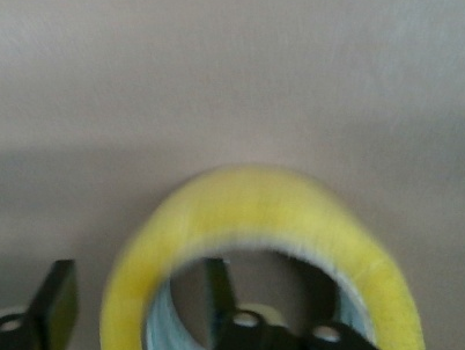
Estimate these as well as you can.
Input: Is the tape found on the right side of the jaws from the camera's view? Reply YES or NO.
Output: YES
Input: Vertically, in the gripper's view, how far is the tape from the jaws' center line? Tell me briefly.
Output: 3.0 centimeters up in the tool frame.
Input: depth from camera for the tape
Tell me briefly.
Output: 15.5 centimeters from the camera.
